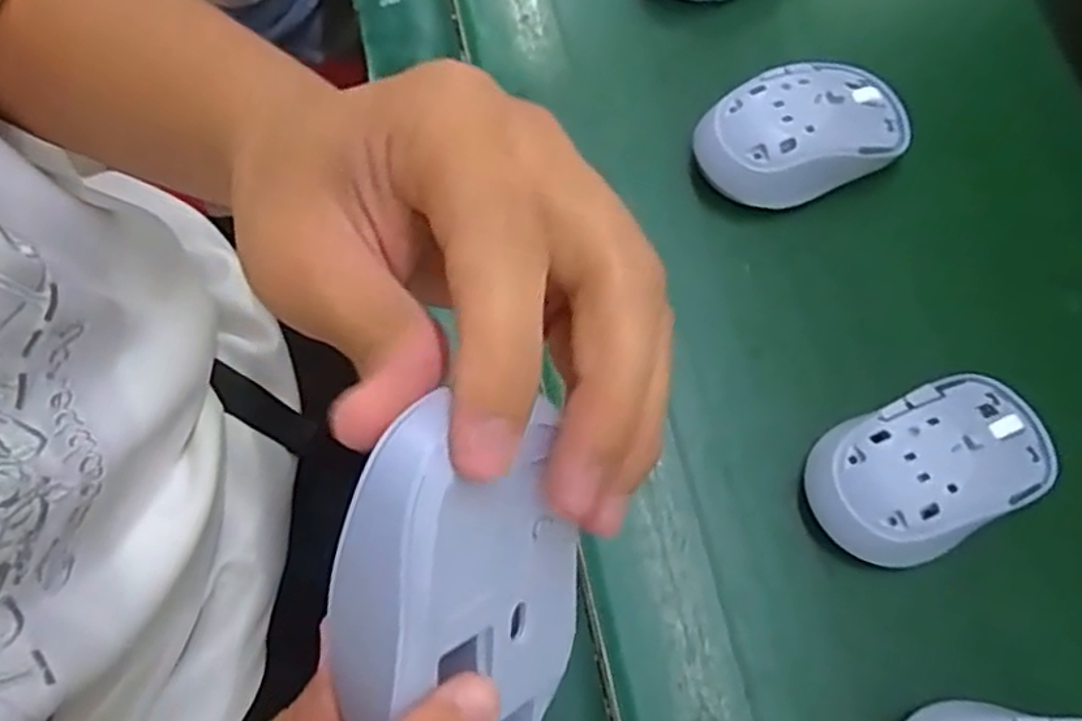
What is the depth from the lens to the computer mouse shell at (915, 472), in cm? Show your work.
Opposite edges: (816, 524), (1037, 414)
Actual size across the view ≈ 10.0 cm
Size in pixels = √((1037 - 816)² + (524 - 414)²) = 247 px
Focal length ≈ 820 px
Depth = focal length × actual size / size in pixels = 820 × 10.0 / 247 = 33.2 cm
